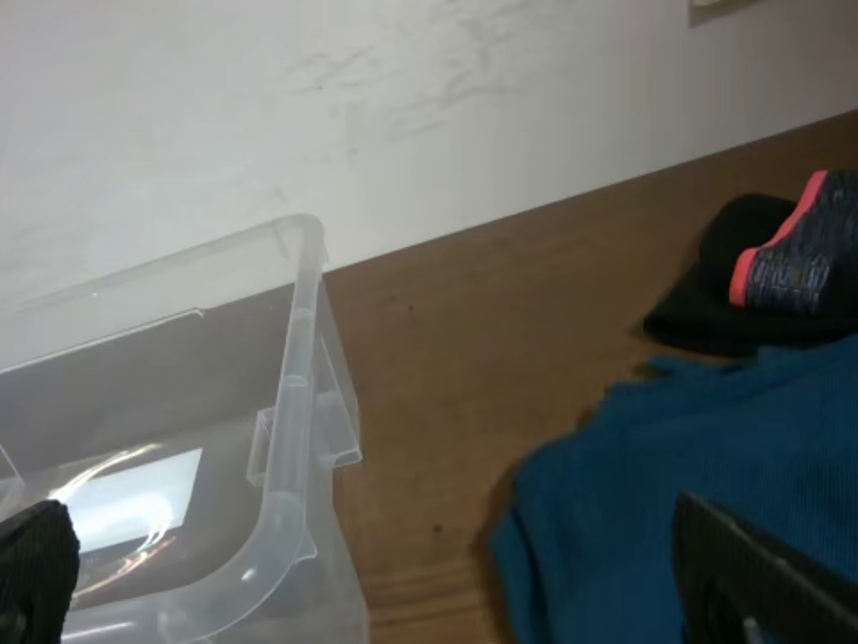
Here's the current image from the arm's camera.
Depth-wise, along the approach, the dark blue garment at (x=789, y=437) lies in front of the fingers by 0.118 m.
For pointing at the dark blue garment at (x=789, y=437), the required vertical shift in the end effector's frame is down.
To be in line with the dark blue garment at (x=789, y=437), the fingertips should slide 0.173 m to the right.
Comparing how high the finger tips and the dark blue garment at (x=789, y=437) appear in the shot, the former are lower.
